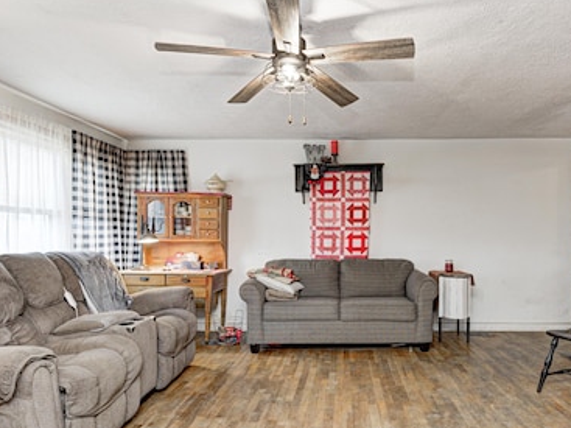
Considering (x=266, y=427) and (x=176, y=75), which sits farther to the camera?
(x=176, y=75)

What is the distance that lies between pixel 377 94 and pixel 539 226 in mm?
2931

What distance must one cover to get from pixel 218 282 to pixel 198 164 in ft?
5.02

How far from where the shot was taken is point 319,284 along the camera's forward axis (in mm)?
4928

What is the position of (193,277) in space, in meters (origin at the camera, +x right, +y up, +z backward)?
(-0.94, -0.68, -4.74)

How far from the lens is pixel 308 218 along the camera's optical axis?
17.7 feet

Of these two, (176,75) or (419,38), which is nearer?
(419,38)

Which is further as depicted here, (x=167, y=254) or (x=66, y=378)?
(x=167, y=254)

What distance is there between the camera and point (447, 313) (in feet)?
15.0

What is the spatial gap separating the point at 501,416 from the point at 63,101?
4363mm

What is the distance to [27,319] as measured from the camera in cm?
307

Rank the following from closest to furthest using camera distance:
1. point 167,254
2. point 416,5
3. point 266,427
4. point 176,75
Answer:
point 416,5 → point 266,427 → point 176,75 → point 167,254

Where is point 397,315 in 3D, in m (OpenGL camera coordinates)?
(1.13, -1.01, -4.24)

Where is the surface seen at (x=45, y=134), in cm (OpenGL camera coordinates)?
(-216, 71, -433)

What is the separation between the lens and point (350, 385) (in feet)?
11.0

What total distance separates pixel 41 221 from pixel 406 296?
12.0ft

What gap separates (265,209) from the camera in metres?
5.49

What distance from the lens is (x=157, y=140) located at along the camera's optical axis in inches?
226

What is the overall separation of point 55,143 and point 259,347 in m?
2.76

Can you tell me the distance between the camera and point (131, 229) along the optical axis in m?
5.49

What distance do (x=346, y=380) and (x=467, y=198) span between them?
2.88m

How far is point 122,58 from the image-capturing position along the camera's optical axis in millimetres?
3107

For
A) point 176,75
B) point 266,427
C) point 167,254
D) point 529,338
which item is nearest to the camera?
point 266,427
